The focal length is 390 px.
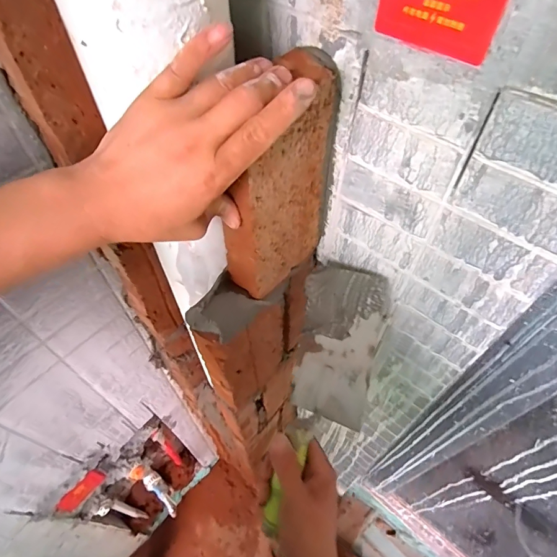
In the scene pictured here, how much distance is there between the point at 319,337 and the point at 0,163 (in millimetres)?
356

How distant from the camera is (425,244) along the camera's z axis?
36.3 centimetres

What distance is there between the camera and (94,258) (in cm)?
45.8

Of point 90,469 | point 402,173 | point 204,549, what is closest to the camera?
point 402,173

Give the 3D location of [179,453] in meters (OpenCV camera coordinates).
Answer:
(-0.296, 0.525, 1.161)

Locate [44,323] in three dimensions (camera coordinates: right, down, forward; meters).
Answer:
(-0.275, 0.053, 0.455)

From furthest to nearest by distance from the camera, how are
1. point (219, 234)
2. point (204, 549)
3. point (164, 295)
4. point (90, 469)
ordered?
point (204, 549), point (90, 469), point (164, 295), point (219, 234)

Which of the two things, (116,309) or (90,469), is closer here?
(116,309)

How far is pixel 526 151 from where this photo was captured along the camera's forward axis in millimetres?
256

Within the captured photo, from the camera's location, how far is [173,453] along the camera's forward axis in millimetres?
1128

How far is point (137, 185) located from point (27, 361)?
0.342 m

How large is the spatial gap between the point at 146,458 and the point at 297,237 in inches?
32.90

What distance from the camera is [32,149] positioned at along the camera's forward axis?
0.338m

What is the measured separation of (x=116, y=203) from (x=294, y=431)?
0.950 feet

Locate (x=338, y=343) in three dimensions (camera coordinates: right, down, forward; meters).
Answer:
(0.071, 0.076, 0.452)

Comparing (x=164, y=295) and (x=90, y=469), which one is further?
(x=90, y=469)

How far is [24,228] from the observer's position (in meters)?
0.234

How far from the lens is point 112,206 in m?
0.251

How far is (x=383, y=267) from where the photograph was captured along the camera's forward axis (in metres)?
0.426

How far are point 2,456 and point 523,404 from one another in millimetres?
698

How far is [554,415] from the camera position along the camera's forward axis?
50.7cm

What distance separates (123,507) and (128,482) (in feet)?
0.316
